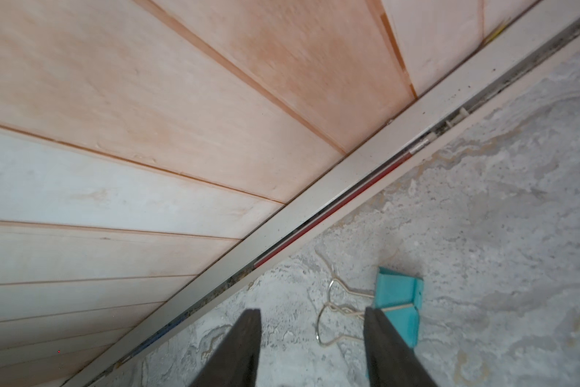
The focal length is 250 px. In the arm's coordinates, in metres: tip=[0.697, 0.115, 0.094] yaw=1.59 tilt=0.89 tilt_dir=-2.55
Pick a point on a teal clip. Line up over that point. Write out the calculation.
Teal clip: at (397, 299)
Where the gripper would land: (375, 296)
Offset right in the picture ≈ 0.013 m
Offset up in the picture ≈ 0.001 m
Picture right, in the arm's axes = (cos(yaw), sin(yaw)) = (cos(1.59), sin(1.59)) = (-0.019, 1.000)
Picture up, in the arm's axes = (-sin(yaw), cos(yaw)) = (-1.000, -0.019)
Move = offset right · picture right + offset up · picture up = 0.013 · (-0.019, 1.000) + 0.001 · (-1.000, -0.019) = (-0.001, 0.013) m
Goal = tip + move = (0.697, 0.115) + (-0.001, 0.013) = (0.696, 0.128) m
Length of the move = √((-0.001)² + 0.013²) = 0.013 m
Lined up before the move (within 0.02 m)? 0.013 < 0.02, so yes
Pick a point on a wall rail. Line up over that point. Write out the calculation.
Wall rail: at (319, 196)
Where the gripper would land: (375, 296)
Offset right in the picture ≈ -0.050 m
Offset up in the picture ≈ 0.064 m
Picture right, in the arm's axes = (cos(yaw), sin(yaw)) = (cos(1.59), sin(1.59)) = (-0.019, 1.000)
Picture up, in the arm's axes = (-sin(yaw), cos(yaw)) = (-1.000, -0.019)
Move = offset right · picture right + offset up · picture up = -0.050 · (-0.019, 1.000) + 0.064 · (-1.000, -0.019) = (-0.063, -0.051) m
Goal = tip + move = (0.697, 0.115) + (-0.063, -0.051) = (0.634, 0.064) m
Length of the move = √((-0.063)² + (-0.051)²) = 0.081 m
Lined up before the move (within 0.02 m)? 0.081 ≥ 0.02, so no
